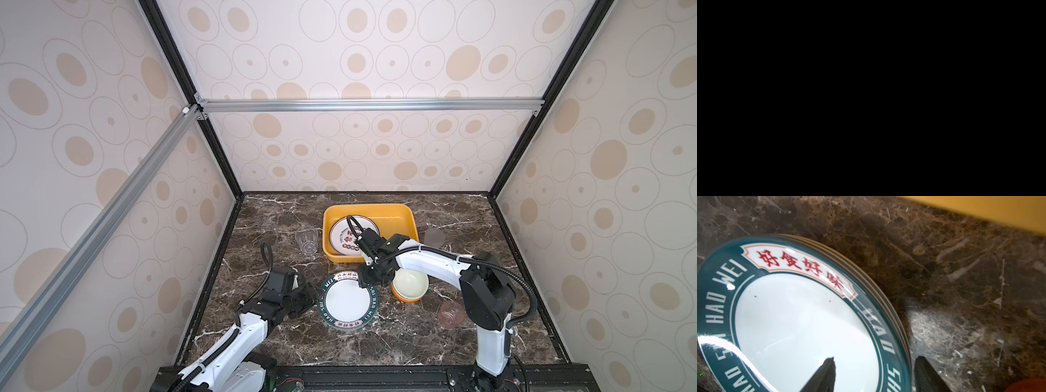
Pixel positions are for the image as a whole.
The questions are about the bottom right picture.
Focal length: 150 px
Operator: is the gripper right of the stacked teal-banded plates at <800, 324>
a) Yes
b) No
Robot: a)
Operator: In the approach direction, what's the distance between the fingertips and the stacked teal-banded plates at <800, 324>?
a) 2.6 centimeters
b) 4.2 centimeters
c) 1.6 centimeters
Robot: b)
